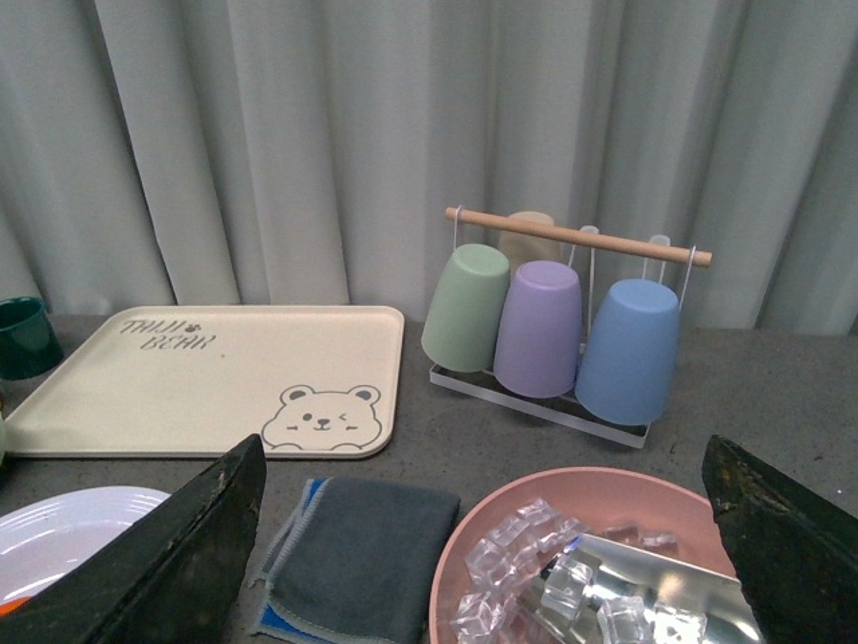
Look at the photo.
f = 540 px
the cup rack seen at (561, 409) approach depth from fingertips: 33.8 centimetres.
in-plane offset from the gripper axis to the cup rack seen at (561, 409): Right: 12.0 centimetres, then down: 26.1 centimetres.
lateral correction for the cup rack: Right: 12.0 centimetres.
